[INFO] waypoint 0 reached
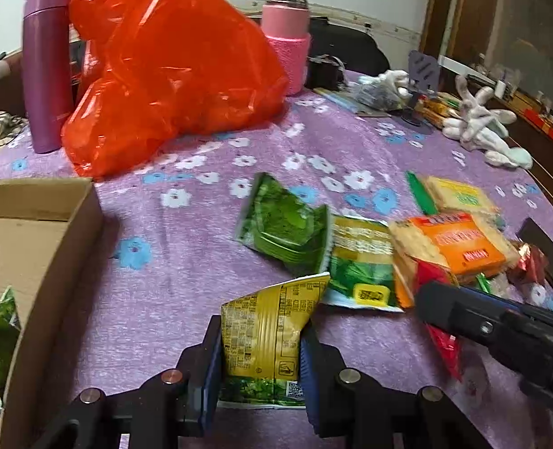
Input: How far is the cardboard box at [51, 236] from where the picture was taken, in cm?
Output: 15.1
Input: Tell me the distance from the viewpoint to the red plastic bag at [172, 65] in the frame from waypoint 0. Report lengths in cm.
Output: 20.5
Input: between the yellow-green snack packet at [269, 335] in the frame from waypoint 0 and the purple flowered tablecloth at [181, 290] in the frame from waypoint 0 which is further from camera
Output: purple flowered tablecloth
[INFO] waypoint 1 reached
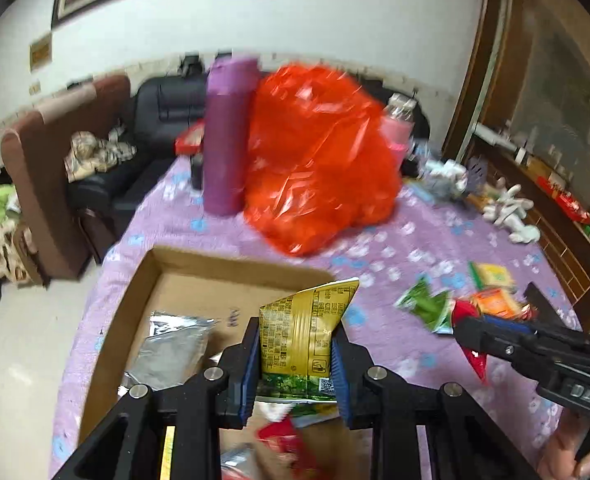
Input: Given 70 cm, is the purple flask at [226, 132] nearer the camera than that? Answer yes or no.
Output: Yes.
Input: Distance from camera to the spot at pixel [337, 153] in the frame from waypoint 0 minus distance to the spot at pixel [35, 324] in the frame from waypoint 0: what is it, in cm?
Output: 17.6
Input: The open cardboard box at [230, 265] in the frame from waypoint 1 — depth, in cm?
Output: 25.9
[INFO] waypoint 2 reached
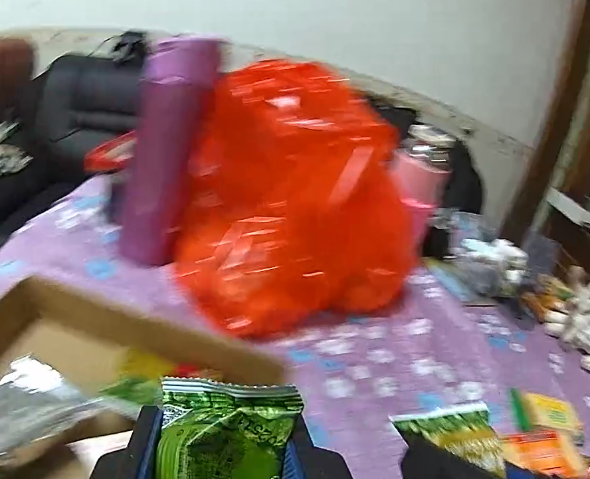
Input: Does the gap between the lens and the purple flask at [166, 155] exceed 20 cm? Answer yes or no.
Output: Yes.
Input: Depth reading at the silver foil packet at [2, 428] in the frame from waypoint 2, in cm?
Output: 14.9
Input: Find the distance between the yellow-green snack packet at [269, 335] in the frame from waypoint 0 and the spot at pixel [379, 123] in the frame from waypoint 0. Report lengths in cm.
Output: 36.1
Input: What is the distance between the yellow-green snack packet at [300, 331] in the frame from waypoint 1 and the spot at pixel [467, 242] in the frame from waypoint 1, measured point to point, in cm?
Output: 44.4
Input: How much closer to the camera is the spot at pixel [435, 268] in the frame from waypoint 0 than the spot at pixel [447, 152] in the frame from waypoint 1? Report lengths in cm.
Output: 138.4
